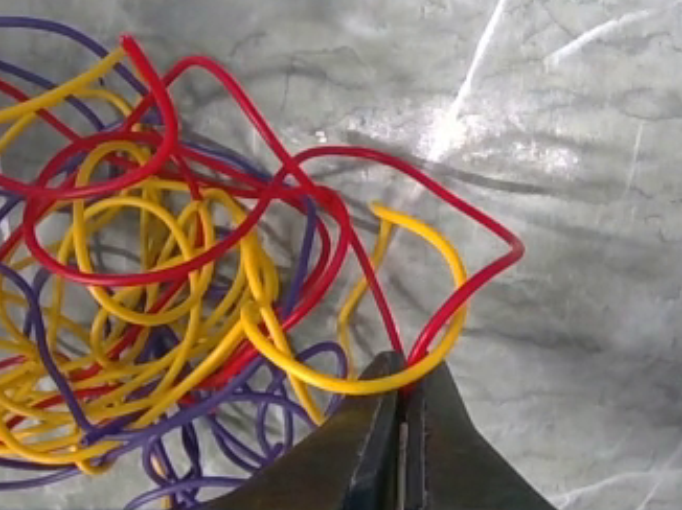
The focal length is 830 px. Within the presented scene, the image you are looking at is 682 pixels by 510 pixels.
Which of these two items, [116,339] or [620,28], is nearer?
[620,28]

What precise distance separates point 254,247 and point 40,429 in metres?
0.073

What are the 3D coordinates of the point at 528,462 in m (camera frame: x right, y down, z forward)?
(0.040, 0.045, 0.174)

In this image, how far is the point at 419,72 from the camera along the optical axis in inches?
6.18

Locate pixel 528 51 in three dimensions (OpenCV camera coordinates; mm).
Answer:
(34, -37, 146)

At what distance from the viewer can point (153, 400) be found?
0.609ft

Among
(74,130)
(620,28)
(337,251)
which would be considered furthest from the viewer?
(74,130)

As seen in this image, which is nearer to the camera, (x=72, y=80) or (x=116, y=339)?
(x=72, y=80)

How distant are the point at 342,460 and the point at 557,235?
0.256 ft

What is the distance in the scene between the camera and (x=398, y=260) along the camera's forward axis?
0.173m

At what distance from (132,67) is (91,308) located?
6.4cm

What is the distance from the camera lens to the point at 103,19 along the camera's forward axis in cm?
18.8

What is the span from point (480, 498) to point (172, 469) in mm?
156

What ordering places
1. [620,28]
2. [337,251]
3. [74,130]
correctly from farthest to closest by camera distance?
[74,130] → [337,251] → [620,28]

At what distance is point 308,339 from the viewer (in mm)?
191

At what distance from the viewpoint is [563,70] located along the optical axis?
144mm

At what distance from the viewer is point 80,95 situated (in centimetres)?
19.3

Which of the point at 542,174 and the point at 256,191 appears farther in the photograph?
the point at 256,191

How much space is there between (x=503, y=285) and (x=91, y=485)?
14.7 centimetres

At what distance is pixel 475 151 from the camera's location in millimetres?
157

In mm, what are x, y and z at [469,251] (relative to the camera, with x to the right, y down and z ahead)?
(26, -1, 164)

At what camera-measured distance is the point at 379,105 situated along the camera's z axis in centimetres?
16.3

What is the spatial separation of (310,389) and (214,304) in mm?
30
